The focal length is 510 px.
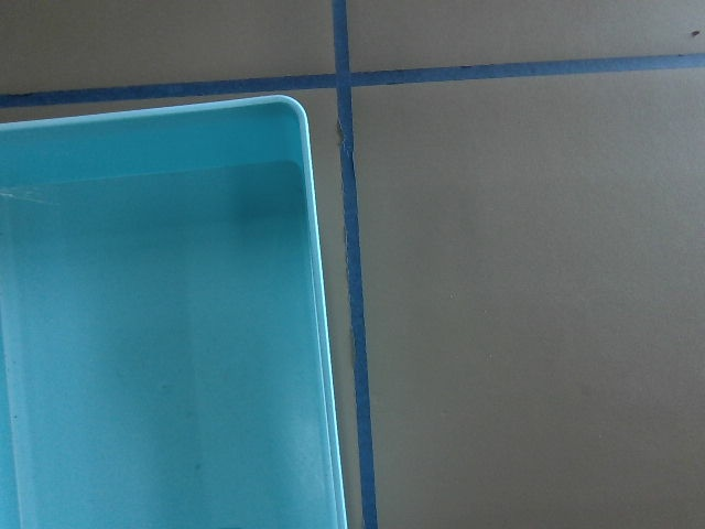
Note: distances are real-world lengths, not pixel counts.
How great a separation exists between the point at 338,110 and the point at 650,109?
0.228 m

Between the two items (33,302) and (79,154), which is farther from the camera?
(33,302)

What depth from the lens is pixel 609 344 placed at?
0.369 m

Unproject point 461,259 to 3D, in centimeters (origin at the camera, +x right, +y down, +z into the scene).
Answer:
(7.7, -0.2, 36.9)

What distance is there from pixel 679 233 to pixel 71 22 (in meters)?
0.467

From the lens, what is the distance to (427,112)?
14.55 inches

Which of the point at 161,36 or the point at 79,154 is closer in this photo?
the point at 79,154

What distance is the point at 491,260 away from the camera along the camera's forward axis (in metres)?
0.369

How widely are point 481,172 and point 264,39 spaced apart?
0.605 feet

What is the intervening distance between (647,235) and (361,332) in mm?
219

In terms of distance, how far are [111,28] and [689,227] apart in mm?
444

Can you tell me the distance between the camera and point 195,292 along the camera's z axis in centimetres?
36.4

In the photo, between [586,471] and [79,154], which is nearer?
[79,154]

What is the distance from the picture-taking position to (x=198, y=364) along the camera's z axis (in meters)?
0.363

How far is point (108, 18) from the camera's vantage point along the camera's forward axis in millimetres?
367

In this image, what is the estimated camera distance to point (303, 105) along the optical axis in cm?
36.9

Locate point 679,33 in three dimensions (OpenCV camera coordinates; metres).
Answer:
(0.240, -0.169, 0.374)

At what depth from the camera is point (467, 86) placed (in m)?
0.370

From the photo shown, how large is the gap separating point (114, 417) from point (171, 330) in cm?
7.4

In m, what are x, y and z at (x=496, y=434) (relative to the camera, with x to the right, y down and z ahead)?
(0.102, 0.124, 0.367)

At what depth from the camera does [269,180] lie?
1.198 ft
